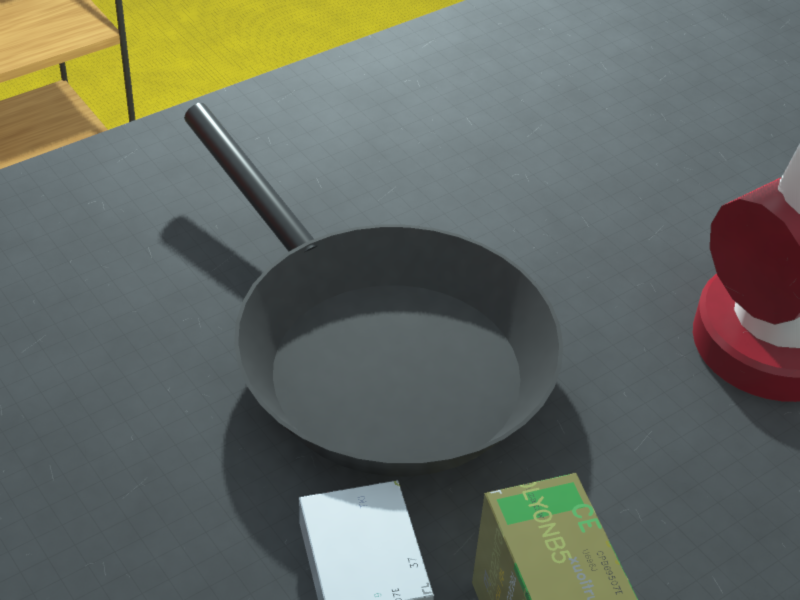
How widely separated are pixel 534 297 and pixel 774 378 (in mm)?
187

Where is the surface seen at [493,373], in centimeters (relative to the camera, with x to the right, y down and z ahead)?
(7.0, 5.5, 105.2)

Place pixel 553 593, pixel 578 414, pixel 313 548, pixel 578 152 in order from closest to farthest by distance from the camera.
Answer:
pixel 553 593, pixel 313 548, pixel 578 414, pixel 578 152

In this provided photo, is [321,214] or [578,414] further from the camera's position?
[321,214]

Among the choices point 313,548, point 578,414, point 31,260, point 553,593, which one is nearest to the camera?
point 553,593

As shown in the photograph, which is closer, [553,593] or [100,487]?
[553,593]

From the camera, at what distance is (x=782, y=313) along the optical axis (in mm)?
988

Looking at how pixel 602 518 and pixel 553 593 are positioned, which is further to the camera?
pixel 602 518

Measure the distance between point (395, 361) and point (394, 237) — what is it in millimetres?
107

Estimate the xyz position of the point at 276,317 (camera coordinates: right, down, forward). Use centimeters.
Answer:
(-9.4, 1.3, 106.5)

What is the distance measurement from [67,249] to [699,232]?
52.6 centimetres

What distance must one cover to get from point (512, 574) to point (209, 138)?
0.48m

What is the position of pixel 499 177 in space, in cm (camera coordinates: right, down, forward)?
(8.7, -10.7, 122.2)

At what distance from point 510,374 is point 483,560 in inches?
7.93

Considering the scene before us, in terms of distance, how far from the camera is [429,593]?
0.88 m

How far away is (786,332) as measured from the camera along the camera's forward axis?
3.382 feet

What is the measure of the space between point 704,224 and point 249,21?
6.394 feet

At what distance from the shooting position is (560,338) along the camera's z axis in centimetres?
102.4

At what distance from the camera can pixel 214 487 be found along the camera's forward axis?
3.183 ft

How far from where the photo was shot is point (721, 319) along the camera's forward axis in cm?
105.9

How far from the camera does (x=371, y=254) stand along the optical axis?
3.628 ft

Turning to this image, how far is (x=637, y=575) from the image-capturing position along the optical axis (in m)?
0.93

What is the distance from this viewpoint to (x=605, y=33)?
1387 mm
